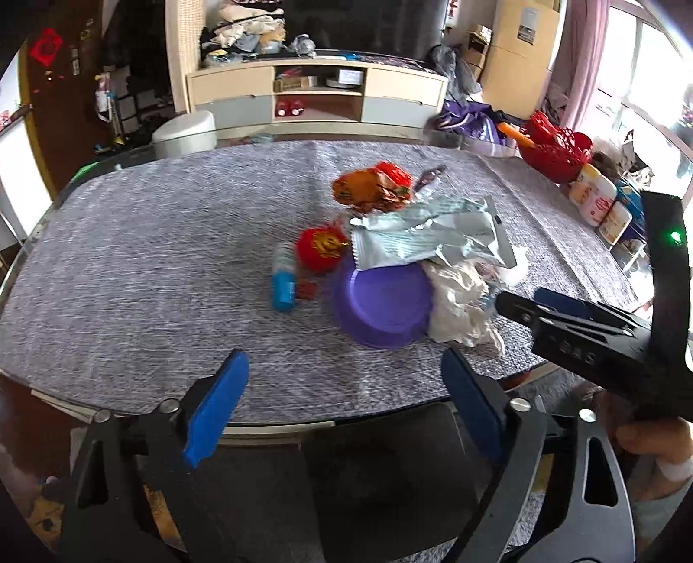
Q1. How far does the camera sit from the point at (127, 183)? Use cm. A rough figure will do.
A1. 30 centimeters

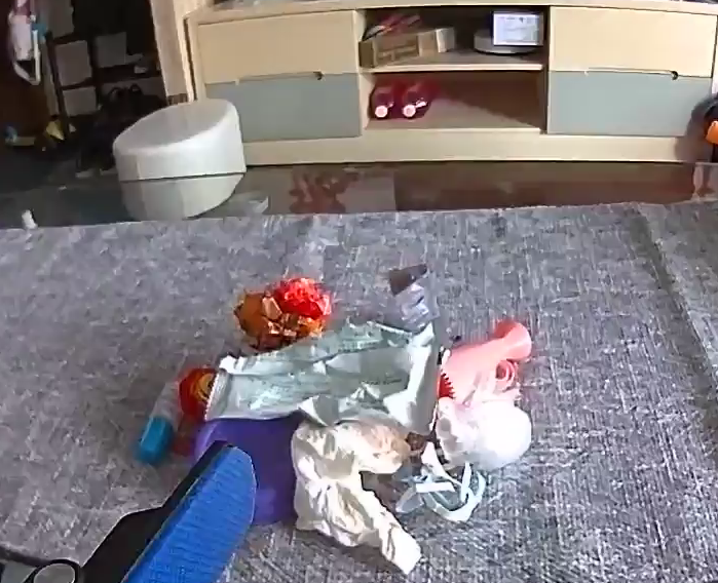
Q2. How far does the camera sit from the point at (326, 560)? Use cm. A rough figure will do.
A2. 29 centimeters

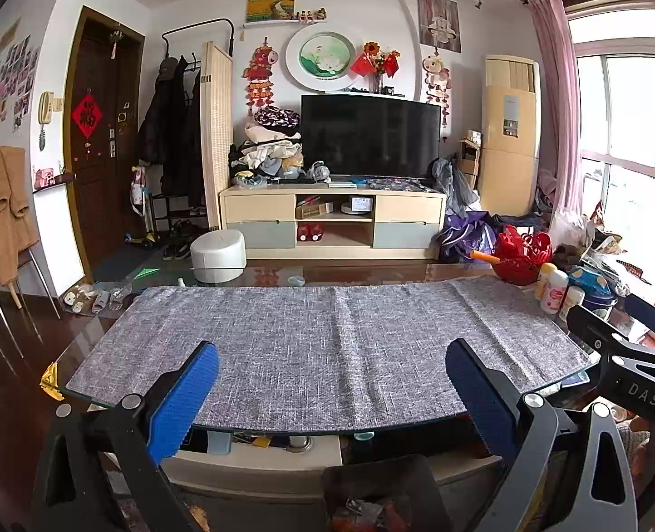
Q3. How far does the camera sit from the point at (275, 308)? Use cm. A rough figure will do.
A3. 59 centimeters

